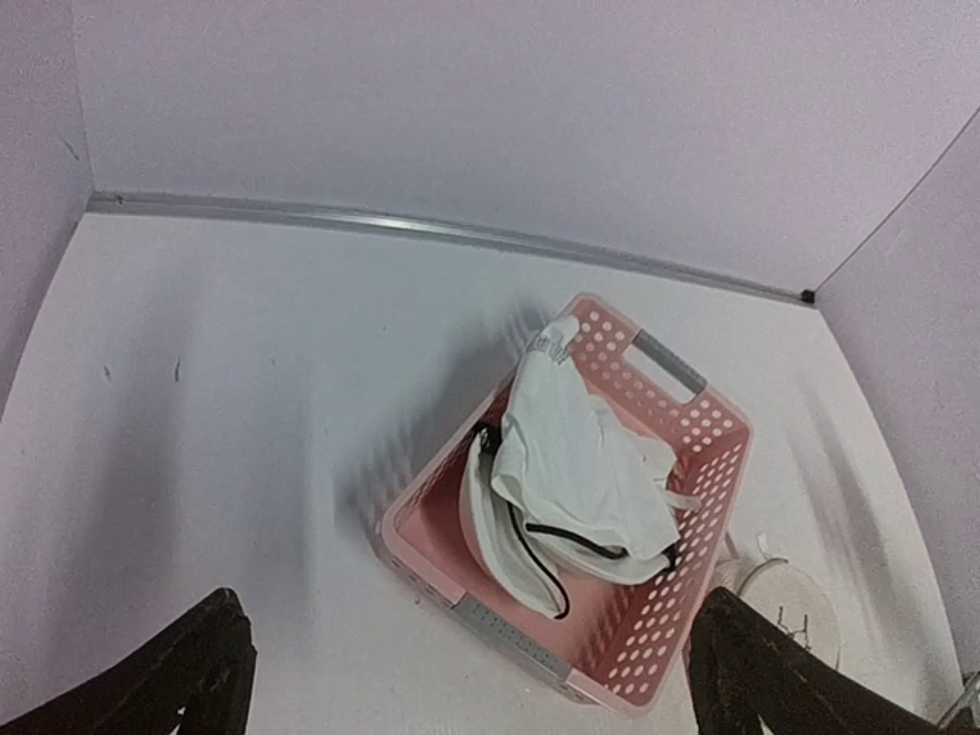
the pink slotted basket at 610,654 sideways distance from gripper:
Right: 10 cm.
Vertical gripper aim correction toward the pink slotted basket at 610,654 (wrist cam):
Down.
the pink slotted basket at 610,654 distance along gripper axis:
16 cm.
